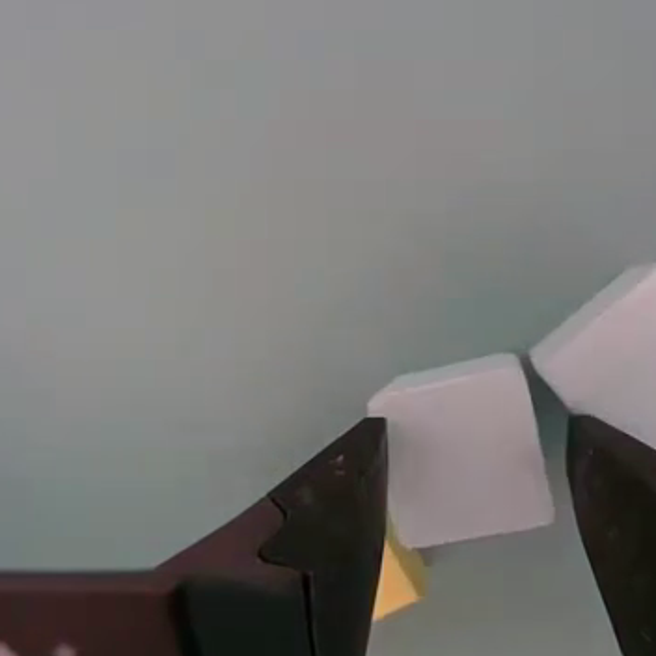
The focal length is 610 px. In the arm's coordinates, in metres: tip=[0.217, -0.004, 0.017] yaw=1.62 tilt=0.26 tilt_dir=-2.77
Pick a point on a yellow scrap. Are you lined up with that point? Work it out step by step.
Yellow scrap: pixel (399, 582)
Spot straight below the gripper: (474, 445)
Error right in the picture: about -0.016 m
Error up in the picture: about -0.033 m
Picture right, in the arm's axes = (cos(yaw), sin(yaw)) = (cos(1.62), sin(1.62)) = (-0.049, 0.999)
Picture up, in the arm's axes = (-sin(yaw), cos(yaw)) = (-0.999, -0.049)
Move = error right * picture right + error up * picture up = -0.016 * (-0.049, 0.999) + (-0.033) * (-0.999, -0.049) = (0.034, -0.014) m
Target = tip + move = (0.217, -0.004) + (0.034, -0.014) = (0.251, -0.018) m
Length of the move = sqrt(0.034^2 + (-0.014)^2) = 0.037 m
Lined up (within 0.02 m)? 0.037 >= 0.02, so no
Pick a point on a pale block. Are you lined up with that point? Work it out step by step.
Pale block: pixel (459, 474)
Spot straight below the gripper: (474, 445)
Error right in the picture: about -0.002 m
Error up in the picture: about -0.006 m
Picture right, in the arm's axes = (cos(yaw), sin(yaw)) = (cos(1.62), sin(1.62)) = (-0.049, 0.999)
Picture up, in the arm's axes = (-sin(yaw), cos(yaw)) = (-0.999, -0.049)
Move = error right * picture right + error up * picture up = -0.002 * (-0.049, 0.999) + (-0.006) * (-0.999, -0.049) = (0.006, -0.002) m
Target = tip + move = (0.217, -0.004) + (0.006, -0.002) = (0.223, -0.006) m
Length of the move = sqrt(0.006^2 + (-0.002)^2) = 0.006 m
Lined up (within 0.02 m)? 0.006 < 0.02, so yes
